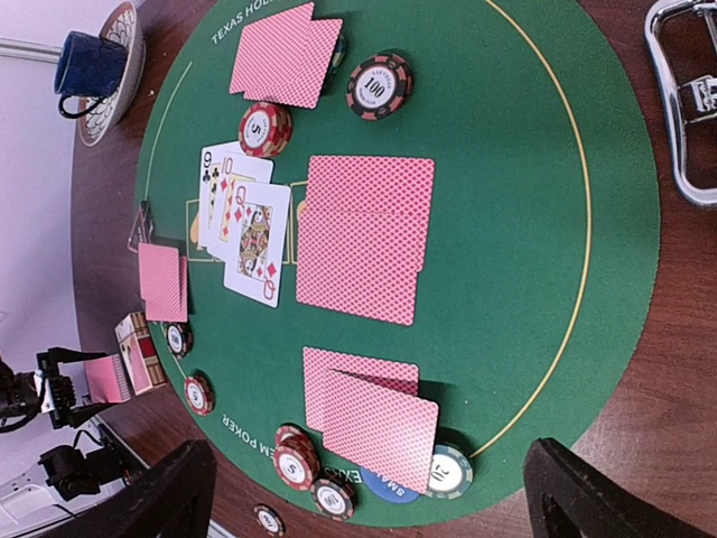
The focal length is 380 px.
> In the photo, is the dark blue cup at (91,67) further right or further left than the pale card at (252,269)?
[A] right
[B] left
[B] left
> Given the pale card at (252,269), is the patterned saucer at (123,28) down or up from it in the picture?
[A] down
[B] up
[B] up
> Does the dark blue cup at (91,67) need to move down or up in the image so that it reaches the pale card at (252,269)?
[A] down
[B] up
[A] down
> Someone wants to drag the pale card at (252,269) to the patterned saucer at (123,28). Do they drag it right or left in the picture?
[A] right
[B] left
[B] left
